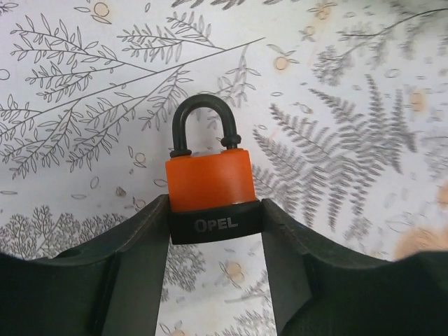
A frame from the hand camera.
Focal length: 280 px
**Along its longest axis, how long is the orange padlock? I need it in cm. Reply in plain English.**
Roughly 7.2 cm at its longest.

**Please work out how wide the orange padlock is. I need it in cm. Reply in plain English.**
About 4.1 cm across.

